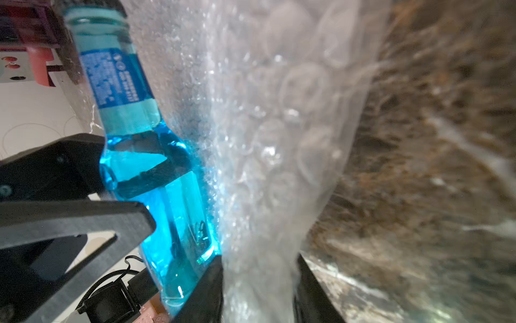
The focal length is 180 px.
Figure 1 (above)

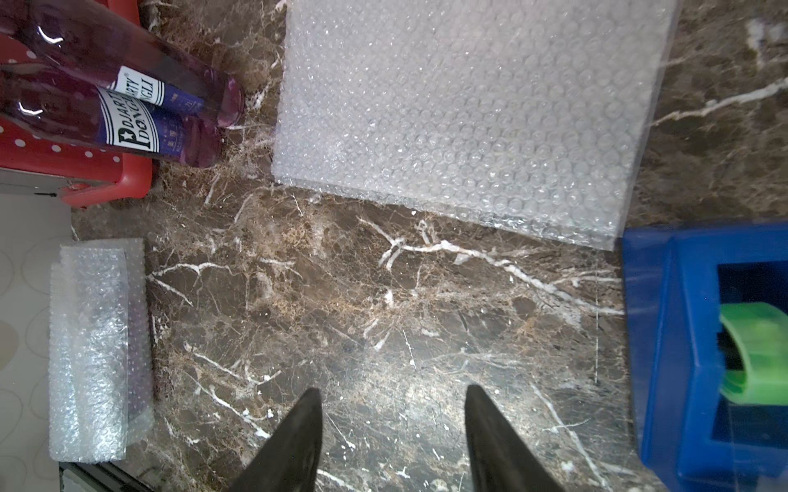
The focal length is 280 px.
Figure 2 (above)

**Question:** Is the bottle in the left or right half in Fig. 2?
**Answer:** left

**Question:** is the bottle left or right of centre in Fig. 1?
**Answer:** left

